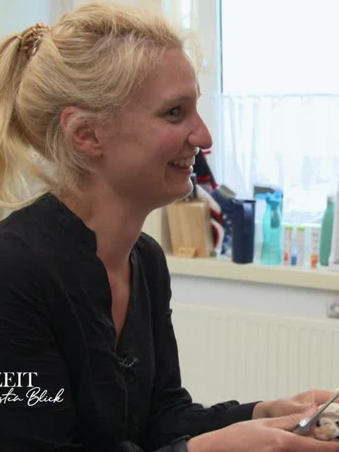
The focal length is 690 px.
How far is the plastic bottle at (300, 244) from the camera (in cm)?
267.6
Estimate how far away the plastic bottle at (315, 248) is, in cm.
267.6
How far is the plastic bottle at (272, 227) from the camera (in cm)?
270.9
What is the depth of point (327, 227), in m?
2.64
